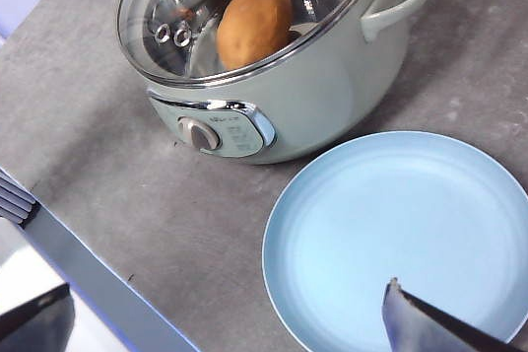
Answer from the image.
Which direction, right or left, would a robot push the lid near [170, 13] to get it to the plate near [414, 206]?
Right.
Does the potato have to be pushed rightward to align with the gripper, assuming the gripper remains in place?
Nope.
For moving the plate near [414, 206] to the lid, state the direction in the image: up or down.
Up.
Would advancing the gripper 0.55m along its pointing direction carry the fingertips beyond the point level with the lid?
Yep.
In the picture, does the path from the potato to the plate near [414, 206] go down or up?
Down.
